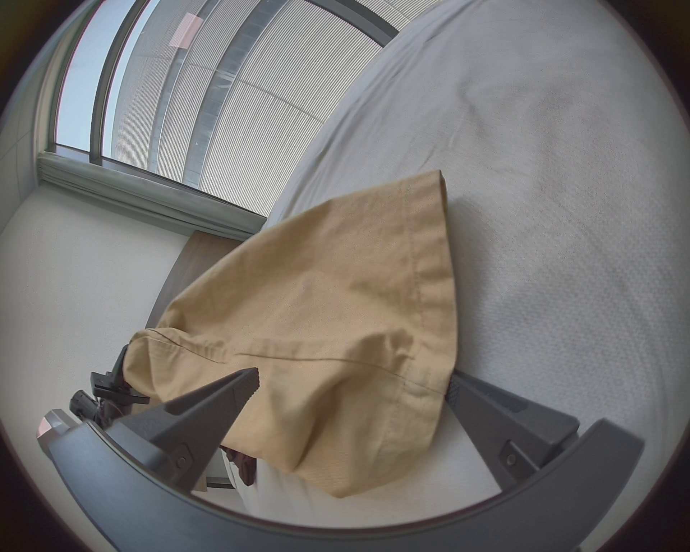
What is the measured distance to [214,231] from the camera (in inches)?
45.18

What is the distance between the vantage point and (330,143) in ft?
1.415

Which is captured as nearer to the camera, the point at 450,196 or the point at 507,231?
the point at 507,231

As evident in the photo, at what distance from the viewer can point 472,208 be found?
91 millimetres

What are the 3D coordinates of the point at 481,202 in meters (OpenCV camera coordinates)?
(0.077, -0.041, 0.087)

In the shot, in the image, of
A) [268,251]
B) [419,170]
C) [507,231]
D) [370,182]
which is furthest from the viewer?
[370,182]

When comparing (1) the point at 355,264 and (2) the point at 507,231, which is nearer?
(2) the point at 507,231

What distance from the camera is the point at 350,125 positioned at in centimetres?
33.0

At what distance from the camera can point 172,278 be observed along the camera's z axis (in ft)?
2.816

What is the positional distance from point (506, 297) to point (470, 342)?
0.089ft

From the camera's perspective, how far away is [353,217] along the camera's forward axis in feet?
0.415

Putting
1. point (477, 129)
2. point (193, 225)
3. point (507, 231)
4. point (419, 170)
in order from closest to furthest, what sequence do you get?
1. point (507, 231)
2. point (477, 129)
3. point (419, 170)
4. point (193, 225)

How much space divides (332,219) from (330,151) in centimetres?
35.5

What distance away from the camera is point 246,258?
176mm

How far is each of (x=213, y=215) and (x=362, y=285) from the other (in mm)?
1368

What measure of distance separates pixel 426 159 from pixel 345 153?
8.25 inches

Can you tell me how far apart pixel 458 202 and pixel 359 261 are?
7.4 cm

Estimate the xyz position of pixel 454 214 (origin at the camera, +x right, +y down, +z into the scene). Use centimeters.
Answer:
(6.7, -3.8, 10.1)

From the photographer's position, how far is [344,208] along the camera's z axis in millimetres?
131

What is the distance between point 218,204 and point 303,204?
1018 millimetres

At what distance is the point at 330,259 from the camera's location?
0.141 metres

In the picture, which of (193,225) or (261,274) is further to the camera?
(193,225)

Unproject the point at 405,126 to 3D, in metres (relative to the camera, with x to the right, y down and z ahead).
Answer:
(0.067, -0.166, 0.167)
